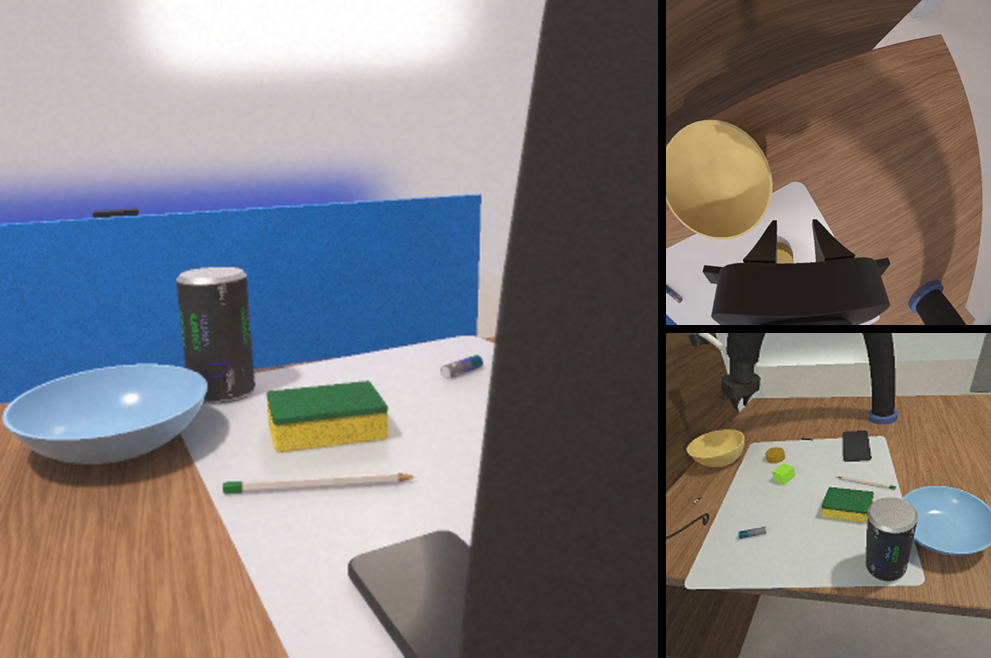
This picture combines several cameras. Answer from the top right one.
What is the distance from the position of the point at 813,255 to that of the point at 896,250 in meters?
0.15

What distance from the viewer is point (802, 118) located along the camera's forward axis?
245 millimetres

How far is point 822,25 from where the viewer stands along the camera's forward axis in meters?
0.27

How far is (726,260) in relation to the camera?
0.827 ft

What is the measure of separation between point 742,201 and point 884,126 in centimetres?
22.0

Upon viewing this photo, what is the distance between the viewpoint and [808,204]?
0.860ft

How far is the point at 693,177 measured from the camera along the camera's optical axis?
8.48 inches

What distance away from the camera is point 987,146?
1500 millimetres

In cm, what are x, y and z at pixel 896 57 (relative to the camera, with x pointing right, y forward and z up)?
(11.2, 25.8, 15.6)

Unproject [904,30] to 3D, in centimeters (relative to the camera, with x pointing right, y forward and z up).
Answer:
(64.7, 119.3, 97.6)

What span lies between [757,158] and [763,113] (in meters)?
0.06

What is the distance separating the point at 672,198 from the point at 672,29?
199mm

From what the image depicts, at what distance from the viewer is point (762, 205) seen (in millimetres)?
212

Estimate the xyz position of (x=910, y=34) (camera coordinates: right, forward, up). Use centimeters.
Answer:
(69.3, 120.4, 95.8)

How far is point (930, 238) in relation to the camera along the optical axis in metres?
0.32

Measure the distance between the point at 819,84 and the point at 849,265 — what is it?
218mm

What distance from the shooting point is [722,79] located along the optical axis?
287 mm
